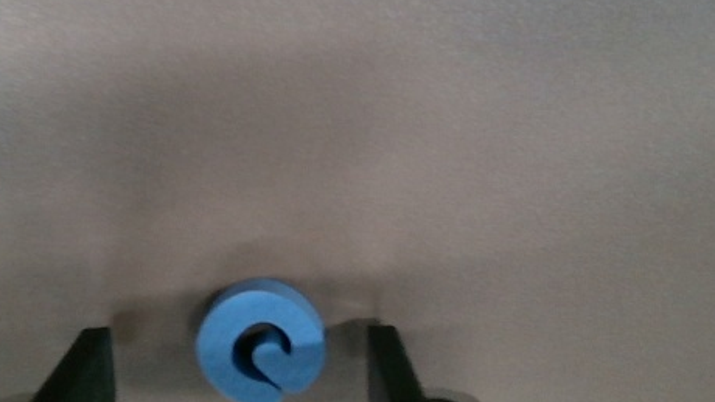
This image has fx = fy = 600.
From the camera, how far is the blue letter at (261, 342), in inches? 6
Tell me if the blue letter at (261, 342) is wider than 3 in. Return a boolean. False
